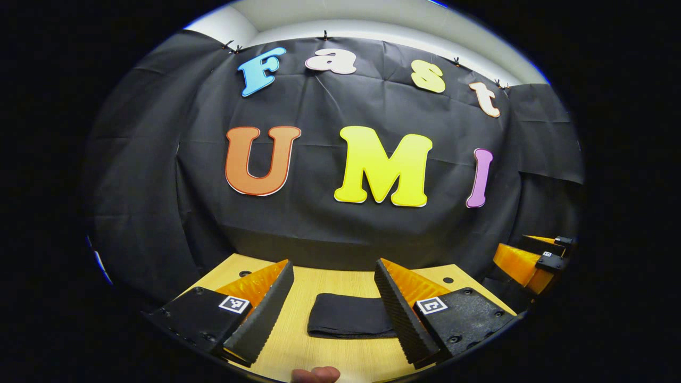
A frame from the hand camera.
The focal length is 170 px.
more remote of the jeans at [348, 316] and the wooden table at [314, 287]	The wooden table.
range to the spot at pixel [360, 253]	58.9 centimetres.
distance the spot at pixel [420, 302] to the wooden table at [314, 287]	62.6 centimetres.
the spot at pixel [343, 182] depth from viewpoint	54.1 centimetres.
